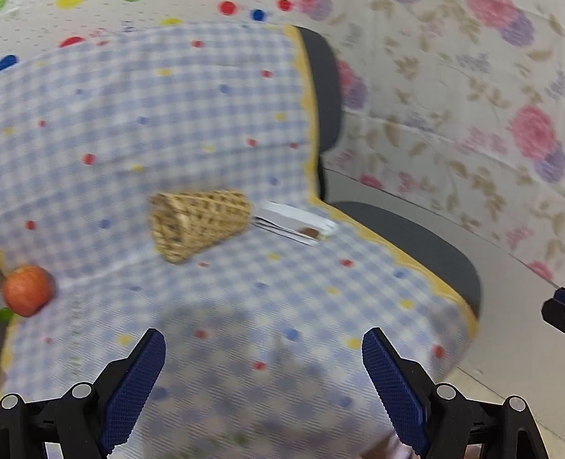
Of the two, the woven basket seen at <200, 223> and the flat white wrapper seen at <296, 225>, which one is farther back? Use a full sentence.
Between the woven basket seen at <200, 223> and the flat white wrapper seen at <296, 225>, the more distant from the lens is the flat white wrapper.
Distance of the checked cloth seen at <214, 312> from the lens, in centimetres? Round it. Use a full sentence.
The camera is separated from the checked cloth seen at <214, 312> by 28 cm.
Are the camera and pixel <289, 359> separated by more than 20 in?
no
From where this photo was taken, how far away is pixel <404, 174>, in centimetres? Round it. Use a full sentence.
The distance from the camera to pixel <404, 174> is 64 cm.
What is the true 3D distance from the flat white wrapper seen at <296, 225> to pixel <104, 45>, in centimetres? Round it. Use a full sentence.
Going straight from the flat white wrapper seen at <296, 225> to pixel <104, 45> covers 40 cm.
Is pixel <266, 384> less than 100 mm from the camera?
no
